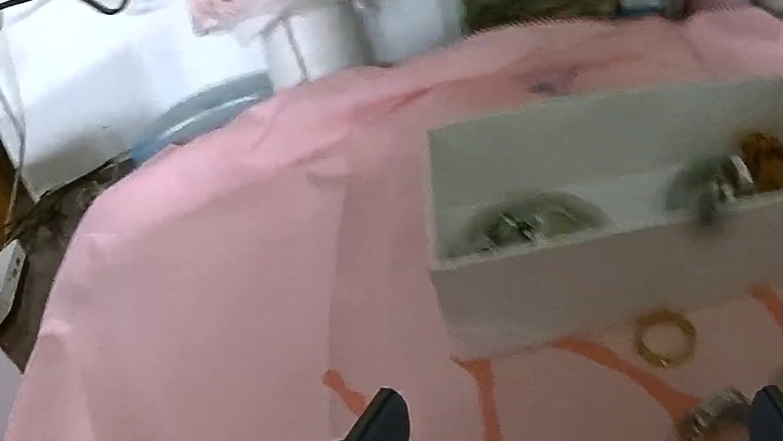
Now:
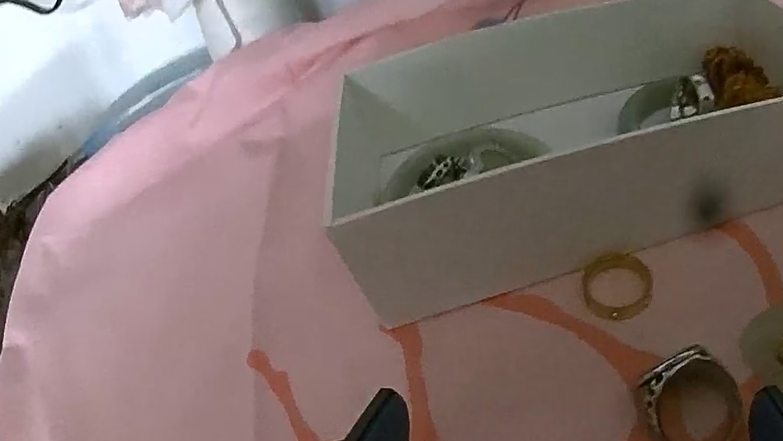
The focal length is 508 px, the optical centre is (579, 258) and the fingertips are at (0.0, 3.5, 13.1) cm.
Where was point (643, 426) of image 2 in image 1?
out of view
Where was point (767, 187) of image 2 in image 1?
out of view
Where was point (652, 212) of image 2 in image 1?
[696, 278]
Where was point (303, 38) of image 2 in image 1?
[371, 82]
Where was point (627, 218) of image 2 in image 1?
[675, 281]
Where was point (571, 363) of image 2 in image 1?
[626, 401]
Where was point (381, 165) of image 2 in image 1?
[453, 213]
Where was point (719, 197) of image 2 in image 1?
[752, 268]
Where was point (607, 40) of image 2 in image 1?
[659, 121]
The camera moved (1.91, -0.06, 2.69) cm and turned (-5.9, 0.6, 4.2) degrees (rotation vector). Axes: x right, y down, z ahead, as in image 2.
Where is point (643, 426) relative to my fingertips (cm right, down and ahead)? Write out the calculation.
Same point in image 1: out of view, so can't triangulate
Depth: about 12.8 cm
Right of the camera: about 1.7 cm
Down from the camera: about 4.4 cm
Offset = (right, down, depth) - fingertips = (1.7, 4.4, 12.8) - (0.0, 3.5, 13.1) = (1.7, 0.9, -0.3) cm
If I closed now, would that point be between the fingertips? yes
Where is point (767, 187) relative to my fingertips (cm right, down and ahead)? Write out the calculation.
Same point in image 1: out of view, so can't triangulate
Depth: about 16.3 cm
Right of the camera: about 6.4 cm
Down from the camera: about -2.4 cm
Offset = (right, down, depth) - fingertips = (6.4, -2.4, 16.3) - (0.0, 3.5, 13.1) = (6.4, -5.9, 3.2) cm
If I closed now, would that point be between the fingertips? no
